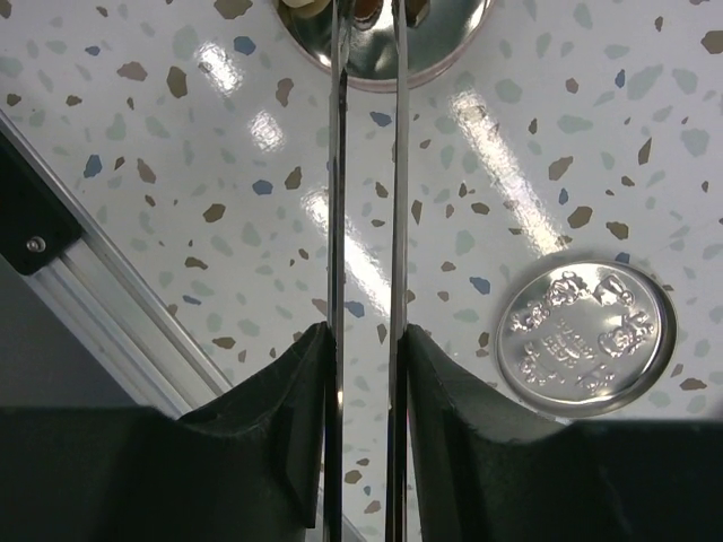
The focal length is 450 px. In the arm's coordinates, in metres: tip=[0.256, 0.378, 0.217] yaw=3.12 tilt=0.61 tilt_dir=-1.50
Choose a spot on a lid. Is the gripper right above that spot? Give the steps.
Lid: pixel (582, 339)
Going straight down, the gripper lands at: (387, 230)
Error right in the image ≈ 0.160 m
Error up in the image ≈ -0.087 m
Image right, in the arm's axes = (cos(yaw), sin(yaw)) = (cos(3.12), sin(3.12)) = (-1.000, 0.022)
Image up, in the arm's axes = (-sin(yaw), cos(yaw)) = (-0.022, -1.000)
Move = error right × image right + error up × image up = 0.160 × (-1.000, 0.022) + (-0.087) × (-0.022, -1.000) = (-0.158, 0.091) m
Goal = tip + move = (0.256, 0.378) + (-0.158, 0.091) = (0.098, 0.469) m
Length of the move = √((-0.158)² + 0.091²) = 0.182 m
Lined up (within 0.02 m)? 0.182 ≥ 0.02, so no
